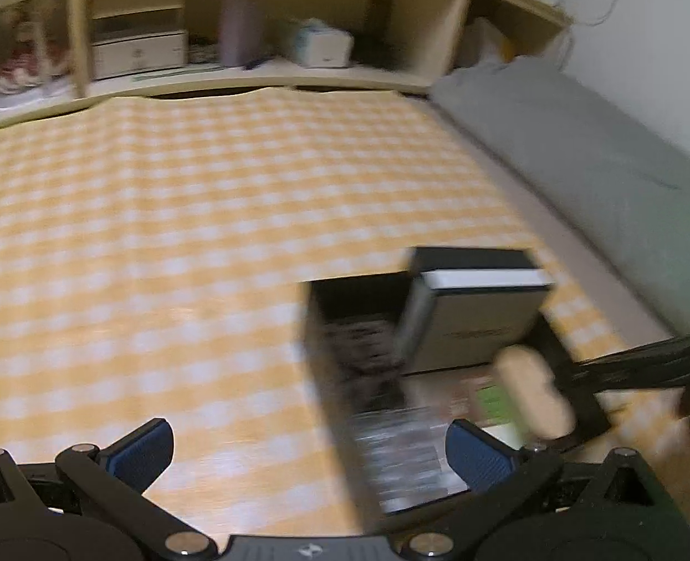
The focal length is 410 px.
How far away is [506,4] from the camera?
90.1 centimetres

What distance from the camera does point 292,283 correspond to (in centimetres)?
37.3

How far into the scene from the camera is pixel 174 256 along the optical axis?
1.198 feet

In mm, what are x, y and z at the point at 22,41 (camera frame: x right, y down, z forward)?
(-521, -429, 450)

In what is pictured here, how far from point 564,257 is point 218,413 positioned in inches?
18.94

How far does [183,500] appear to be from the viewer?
0.22 metres

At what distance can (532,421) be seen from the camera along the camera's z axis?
10.80 inches

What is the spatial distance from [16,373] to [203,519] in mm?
190

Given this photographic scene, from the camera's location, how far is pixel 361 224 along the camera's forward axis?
45.0 centimetres

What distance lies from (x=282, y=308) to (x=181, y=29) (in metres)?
0.58

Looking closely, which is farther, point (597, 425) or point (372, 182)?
point (372, 182)

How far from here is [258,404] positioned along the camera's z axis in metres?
0.28

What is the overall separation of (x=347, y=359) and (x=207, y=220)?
230 millimetres

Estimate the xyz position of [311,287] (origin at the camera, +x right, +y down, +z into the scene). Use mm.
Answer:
(-23, 5, 287)

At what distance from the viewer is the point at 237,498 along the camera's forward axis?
0.23 meters

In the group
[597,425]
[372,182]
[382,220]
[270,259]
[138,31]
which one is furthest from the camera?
[138,31]

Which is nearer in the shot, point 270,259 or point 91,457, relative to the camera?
point 91,457

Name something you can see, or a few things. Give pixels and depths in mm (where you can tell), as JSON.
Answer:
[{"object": "yellow-and-white checked cloth", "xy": [117, 232], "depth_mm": 366}, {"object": "open black box", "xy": [344, 365]}, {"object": "grey pillow", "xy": [588, 155], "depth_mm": 555}]
